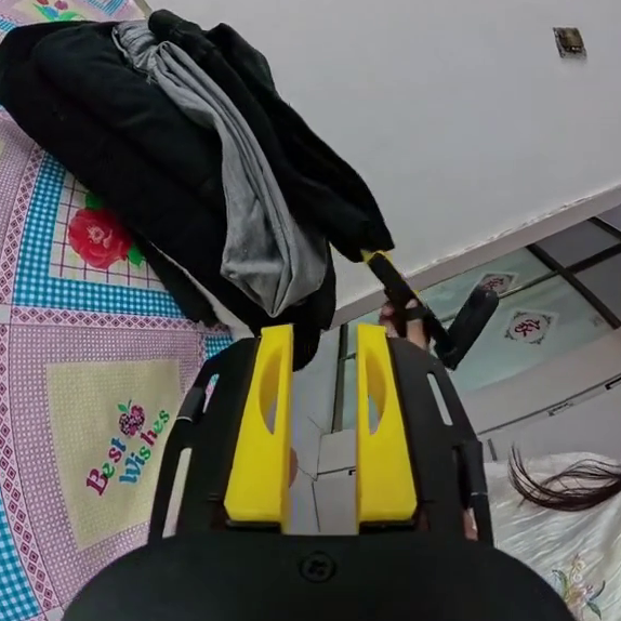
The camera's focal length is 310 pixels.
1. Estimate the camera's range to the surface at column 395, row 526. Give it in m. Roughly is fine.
Approximately 0.06 m.
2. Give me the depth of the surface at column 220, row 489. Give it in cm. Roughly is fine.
Approximately 6 cm.
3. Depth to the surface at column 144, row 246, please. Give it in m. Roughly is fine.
Approximately 0.35 m.
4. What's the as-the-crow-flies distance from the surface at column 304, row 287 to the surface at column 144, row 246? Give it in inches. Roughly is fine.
Approximately 8 in.
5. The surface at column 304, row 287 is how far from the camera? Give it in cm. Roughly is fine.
Approximately 36 cm.
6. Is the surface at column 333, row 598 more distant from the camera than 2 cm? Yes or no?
Yes.
